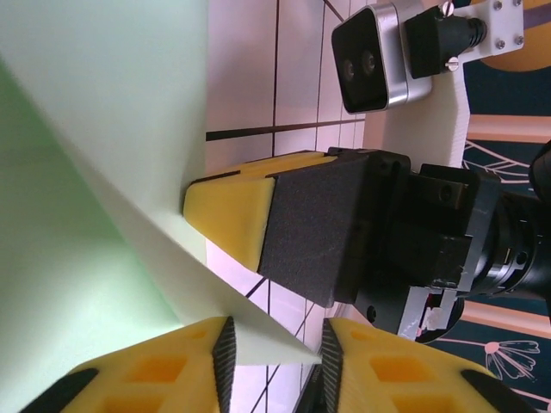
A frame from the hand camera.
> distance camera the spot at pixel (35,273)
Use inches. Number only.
3.4
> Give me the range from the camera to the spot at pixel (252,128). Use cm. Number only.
18.9
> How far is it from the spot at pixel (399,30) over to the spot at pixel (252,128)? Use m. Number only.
0.087
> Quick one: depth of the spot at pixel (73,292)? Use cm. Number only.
9.7
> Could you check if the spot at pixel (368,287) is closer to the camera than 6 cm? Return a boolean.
False
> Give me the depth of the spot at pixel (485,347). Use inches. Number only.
25.9
